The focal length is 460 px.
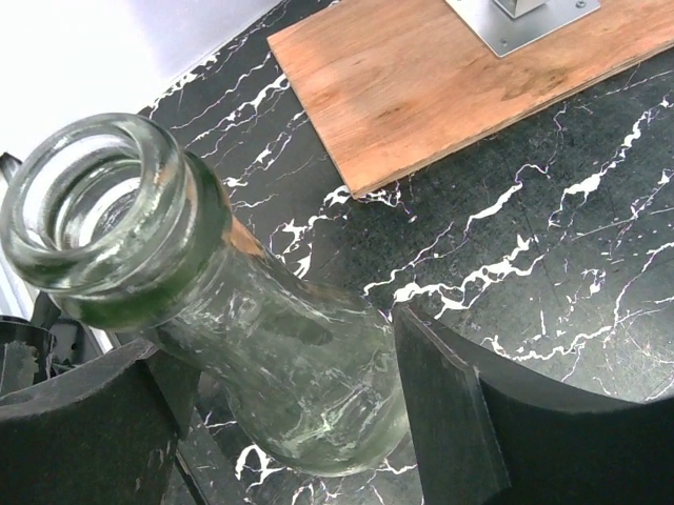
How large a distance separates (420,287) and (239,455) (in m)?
0.183

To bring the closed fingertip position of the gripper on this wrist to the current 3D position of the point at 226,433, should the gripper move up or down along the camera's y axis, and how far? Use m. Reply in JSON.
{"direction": "down", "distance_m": 0.115}

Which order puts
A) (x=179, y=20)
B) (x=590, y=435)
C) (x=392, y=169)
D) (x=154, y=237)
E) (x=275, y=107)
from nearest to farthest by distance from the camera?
(x=590, y=435)
(x=154, y=237)
(x=392, y=169)
(x=275, y=107)
(x=179, y=20)

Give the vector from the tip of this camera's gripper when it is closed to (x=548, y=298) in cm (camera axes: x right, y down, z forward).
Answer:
(16.3, 1.2, 18.7)

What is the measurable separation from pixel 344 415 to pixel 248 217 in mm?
277

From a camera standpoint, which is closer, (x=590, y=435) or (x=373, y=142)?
(x=590, y=435)

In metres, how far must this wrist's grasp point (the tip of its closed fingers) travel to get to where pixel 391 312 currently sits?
0.210

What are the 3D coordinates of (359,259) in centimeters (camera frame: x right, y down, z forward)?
(1.8, 0.6, 37.3)

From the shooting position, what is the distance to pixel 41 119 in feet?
1.622

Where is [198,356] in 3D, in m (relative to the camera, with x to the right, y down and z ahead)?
(-0.036, 0.027, 0.116)

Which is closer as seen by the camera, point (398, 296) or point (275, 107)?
point (398, 296)

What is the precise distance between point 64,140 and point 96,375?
52 millimetres

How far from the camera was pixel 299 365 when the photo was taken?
140 mm

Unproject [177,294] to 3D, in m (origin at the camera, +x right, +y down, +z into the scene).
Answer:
(-0.035, 0.009, 0.096)

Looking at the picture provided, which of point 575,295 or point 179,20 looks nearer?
point 575,295

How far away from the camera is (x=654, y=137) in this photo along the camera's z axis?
0.372 meters

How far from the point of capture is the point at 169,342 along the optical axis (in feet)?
0.340

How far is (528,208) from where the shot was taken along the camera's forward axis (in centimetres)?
36.6

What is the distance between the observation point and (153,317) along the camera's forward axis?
0.316 ft

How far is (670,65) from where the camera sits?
0.395 m

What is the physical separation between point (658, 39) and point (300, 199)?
0.324 m

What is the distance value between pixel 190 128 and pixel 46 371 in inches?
11.08

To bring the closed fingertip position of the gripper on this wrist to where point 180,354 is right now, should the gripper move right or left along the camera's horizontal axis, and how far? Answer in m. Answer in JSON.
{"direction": "left", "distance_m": 0.027}

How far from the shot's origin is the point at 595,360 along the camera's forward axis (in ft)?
1.030

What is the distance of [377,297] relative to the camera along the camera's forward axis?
35.8 cm

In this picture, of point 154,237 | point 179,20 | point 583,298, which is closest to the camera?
point 154,237

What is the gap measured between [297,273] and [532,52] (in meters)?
0.282
